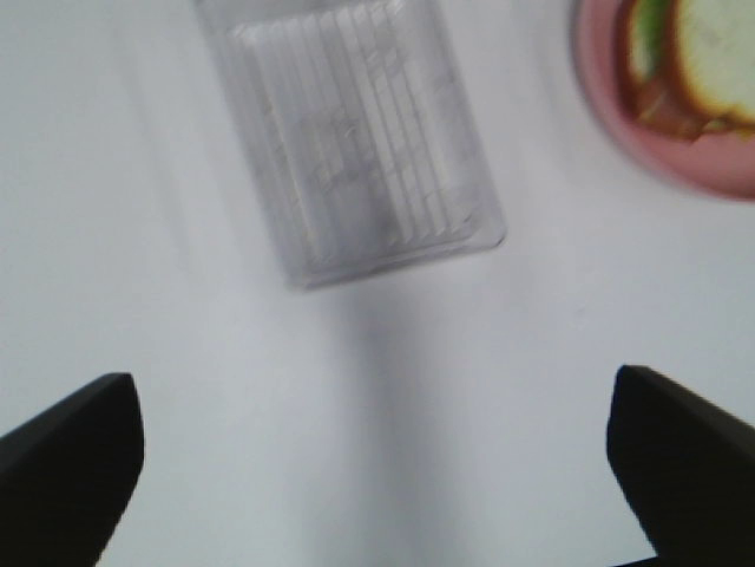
The left/right displacement of the bread slice near 711,32 relative to the tool tip is 8.6 inches right.
Seen from the wrist camera, the bread slice near 711,32 sits off the gripper axis vertically, at 2.9 inches up.
The side of the gripper that the plate near 716,164 is on is the right.
